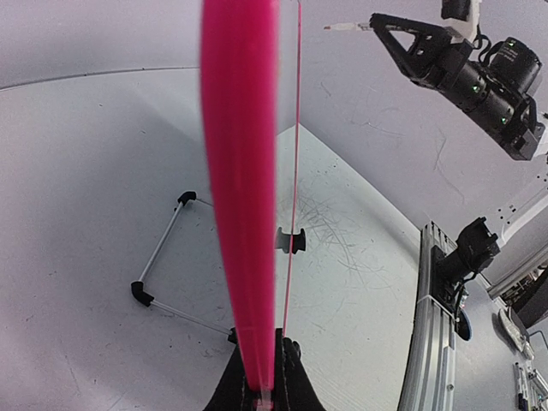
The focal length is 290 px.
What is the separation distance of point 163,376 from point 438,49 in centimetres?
41.1

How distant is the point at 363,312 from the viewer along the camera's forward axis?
0.38m

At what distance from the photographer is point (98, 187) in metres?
0.29

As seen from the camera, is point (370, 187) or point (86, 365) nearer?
point (86, 365)

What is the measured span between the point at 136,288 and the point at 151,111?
0.32 metres

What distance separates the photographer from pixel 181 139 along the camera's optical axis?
1.437 feet

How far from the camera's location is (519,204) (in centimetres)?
41.1

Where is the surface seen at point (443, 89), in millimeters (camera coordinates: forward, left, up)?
(261, -191, 120)

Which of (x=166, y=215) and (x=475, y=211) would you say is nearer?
(x=166, y=215)

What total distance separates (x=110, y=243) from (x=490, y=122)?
448 mm

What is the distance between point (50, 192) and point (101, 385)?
0.668 feet

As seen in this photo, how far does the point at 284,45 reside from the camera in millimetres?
735

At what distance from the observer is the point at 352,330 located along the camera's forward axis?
344 mm

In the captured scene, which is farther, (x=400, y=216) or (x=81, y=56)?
(x=400, y=216)

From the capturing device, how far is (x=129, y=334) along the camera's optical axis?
0.21m

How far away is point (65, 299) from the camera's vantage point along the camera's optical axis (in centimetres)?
19.7

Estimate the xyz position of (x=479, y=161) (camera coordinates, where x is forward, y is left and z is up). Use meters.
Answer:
(0.587, -0.526, 0.096)
